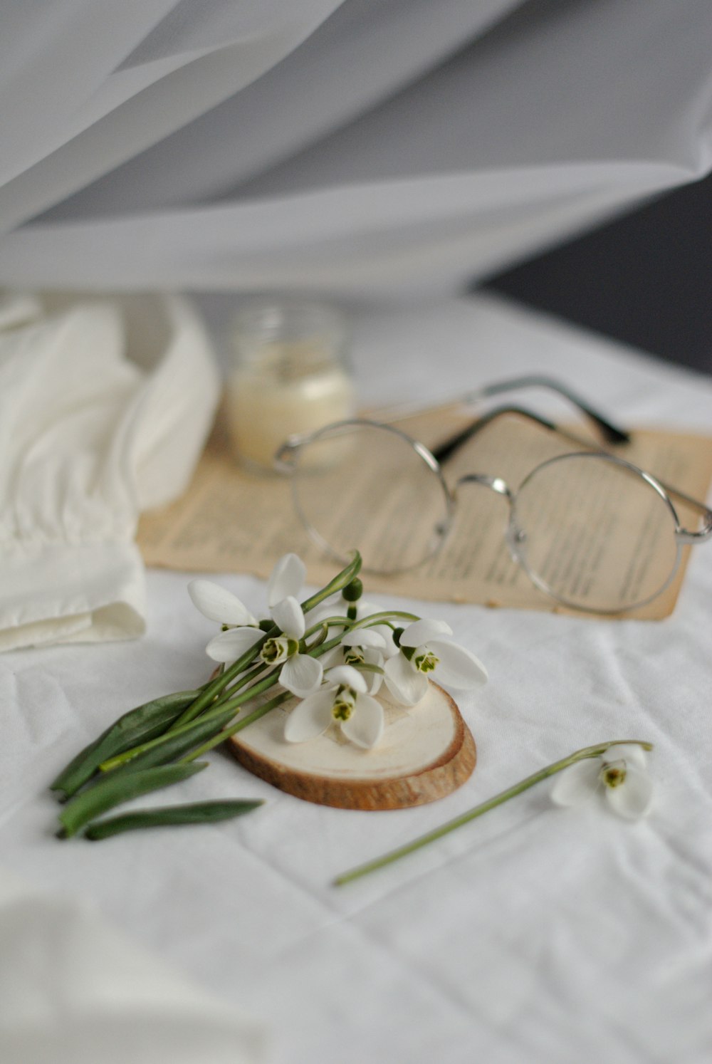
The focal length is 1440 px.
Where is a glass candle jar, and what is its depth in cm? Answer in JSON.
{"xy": [284, 377], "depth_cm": 58.5}
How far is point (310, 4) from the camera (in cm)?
50.4
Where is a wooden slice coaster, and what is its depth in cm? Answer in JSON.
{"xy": [357, 773], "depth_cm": 40.4}
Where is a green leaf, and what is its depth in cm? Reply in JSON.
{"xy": [171, 816], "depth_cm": 39.3}
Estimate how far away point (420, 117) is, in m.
0.633
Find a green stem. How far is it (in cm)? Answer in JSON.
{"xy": [483, 809], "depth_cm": 39.7}
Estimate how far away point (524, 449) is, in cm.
60.4
